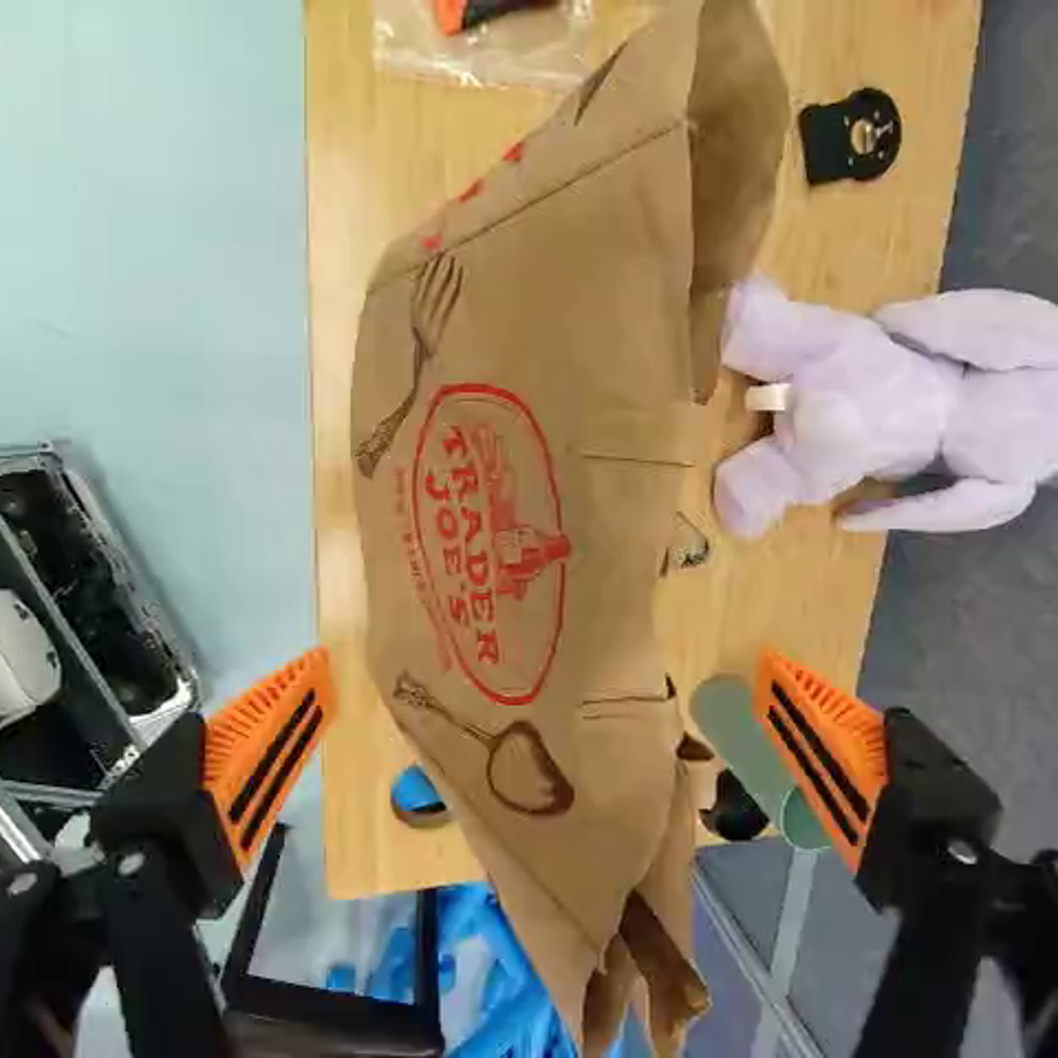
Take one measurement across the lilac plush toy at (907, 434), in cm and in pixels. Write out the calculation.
Physical size ~ 19.8 cm
Opposite edges: (902, 528), (915, 301)
Size in the image = sqrt((915 - 902)**2 + (528 - 301)**2) = 227 px
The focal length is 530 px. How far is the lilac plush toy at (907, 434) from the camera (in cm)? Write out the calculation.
Depth = focal length * physical size / size in the image = 530 * 19.8 / 227 = 46.2 cm
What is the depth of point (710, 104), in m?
0.17
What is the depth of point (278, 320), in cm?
100.4
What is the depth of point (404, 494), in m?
0.38
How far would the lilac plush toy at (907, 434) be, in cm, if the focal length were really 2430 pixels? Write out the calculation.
Depth = focal length * physical size / size in the image = 2430 * 19.8 / 227 = 212.0 cm
